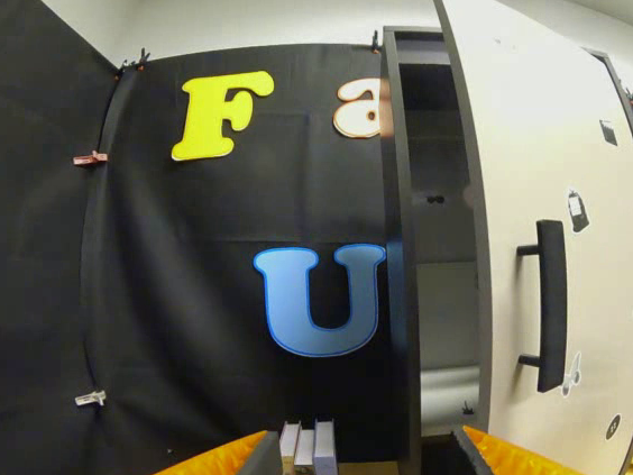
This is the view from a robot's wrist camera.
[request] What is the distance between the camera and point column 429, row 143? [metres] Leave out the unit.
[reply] 0.730
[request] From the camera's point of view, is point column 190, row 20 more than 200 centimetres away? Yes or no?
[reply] No
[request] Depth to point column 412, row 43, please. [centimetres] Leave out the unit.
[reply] 46.9
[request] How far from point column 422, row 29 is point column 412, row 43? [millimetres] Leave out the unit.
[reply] 31
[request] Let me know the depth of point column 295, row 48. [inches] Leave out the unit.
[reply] 38.5
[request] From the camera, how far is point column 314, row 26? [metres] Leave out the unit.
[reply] 1.002
